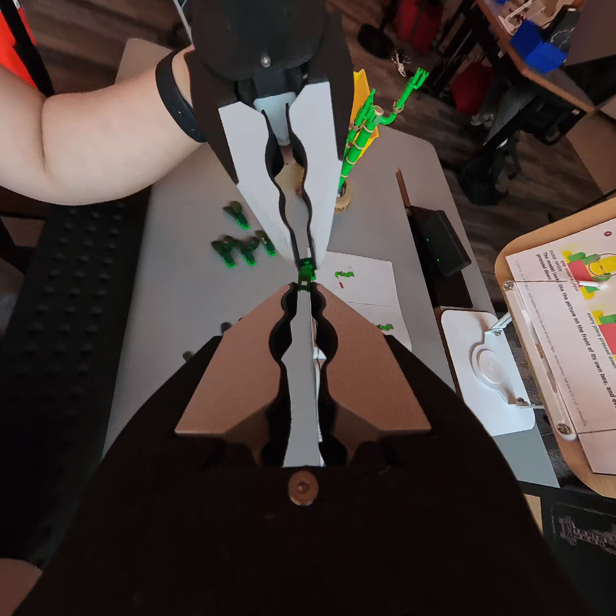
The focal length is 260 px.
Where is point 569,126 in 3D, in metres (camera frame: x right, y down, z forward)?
(2.062, -1.430, 2.034)

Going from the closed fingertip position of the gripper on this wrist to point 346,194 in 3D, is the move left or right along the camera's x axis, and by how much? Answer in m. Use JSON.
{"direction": "right", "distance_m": 0.071}

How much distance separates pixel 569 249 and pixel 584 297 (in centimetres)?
6.8

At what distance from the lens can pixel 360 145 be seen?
37.9cm

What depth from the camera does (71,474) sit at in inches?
9.28

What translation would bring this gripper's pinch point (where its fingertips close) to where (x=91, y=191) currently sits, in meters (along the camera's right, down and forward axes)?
(-0.229, -0.111, 0.121)

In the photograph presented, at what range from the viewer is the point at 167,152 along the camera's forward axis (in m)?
0.264

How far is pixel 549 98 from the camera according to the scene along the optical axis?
5.519ft

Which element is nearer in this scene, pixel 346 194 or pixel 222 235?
pixel 222 235

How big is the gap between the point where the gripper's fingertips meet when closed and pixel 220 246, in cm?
27.9

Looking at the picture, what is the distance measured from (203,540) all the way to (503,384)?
590 mm

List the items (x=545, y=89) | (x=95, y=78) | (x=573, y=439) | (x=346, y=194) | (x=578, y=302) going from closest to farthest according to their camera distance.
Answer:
(x=573, y=439)
(x=578, y=302)
(x=346, y=194)
(x=95, y=78)
(x=545, y=89)

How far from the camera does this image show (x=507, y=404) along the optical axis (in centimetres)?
47.4

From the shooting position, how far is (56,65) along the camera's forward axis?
4.075ft

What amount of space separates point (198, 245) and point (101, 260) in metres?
0.119

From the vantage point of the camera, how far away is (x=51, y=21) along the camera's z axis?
52.28 inches

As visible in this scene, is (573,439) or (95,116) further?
(573,439)

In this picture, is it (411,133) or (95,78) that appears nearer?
(95,78)

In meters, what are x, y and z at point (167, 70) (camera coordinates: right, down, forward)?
(-0.118, -0.199, 0.217)

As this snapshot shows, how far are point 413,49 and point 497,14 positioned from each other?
1.568m

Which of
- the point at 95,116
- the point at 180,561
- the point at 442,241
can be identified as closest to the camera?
the point at 180,561

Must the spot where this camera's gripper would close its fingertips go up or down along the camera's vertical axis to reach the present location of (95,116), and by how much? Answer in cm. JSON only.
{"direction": "up", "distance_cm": 16.4}

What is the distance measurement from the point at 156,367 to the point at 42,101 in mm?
283

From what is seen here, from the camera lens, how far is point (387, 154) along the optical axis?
0.654 meters

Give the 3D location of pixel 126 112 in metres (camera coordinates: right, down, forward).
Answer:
(-0.167, -0.181, 0.238)

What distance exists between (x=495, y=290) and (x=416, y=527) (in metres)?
2.214

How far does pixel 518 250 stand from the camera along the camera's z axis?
0.391 m
